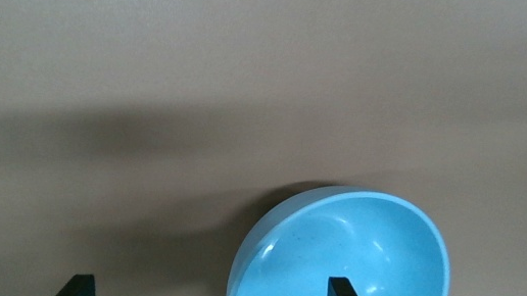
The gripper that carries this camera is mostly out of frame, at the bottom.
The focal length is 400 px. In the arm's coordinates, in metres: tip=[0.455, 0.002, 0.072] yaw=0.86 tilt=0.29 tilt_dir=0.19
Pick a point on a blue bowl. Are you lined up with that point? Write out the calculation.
Blue bowl: pixel (365, 236)
Going straight down, the gripper lands at: (190, 206)
Offset right in the image ≈ 0.107 m
Offset up in the image ≈ -0.026 m
Image right, in the arm's axes = (cos(yaw), sin(yaw)) = (cos(0.86), sin(0.86)) = (0.652, 0.758)
Image up, in the arm's axes = (-sin(yaw), cos(yaw)) = (-0.758, 0.652)
Move = offset right * image right + offset up * image up = 0.107 * (0.652, 0.758) + (-0.026) * (-0.758, 0.652) = (0.089, 0.064) m
Goal = tip + move = (0.455, 0.002) + (0.089, 0.064) = (0.544, 0.066) m
Length of the move = sqrt(0.089^2 + 0.064^2) = 0.110 m
Lined up (within 0.02 m)? 0.110 >= 0.02, so no
